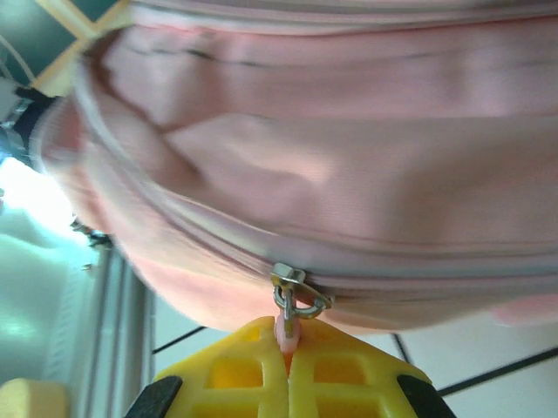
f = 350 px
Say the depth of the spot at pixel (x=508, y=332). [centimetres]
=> roughly 17.2 centimetres
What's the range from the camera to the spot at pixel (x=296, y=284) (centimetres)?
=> roughly 8.2 centimetres
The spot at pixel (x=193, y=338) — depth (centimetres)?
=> roughly 28.2 centimetres
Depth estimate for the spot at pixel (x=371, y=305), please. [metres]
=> roughly 0.091 metres
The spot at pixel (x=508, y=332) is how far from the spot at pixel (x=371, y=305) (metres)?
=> roughly 0.128 metres
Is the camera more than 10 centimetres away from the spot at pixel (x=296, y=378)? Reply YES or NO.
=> NO
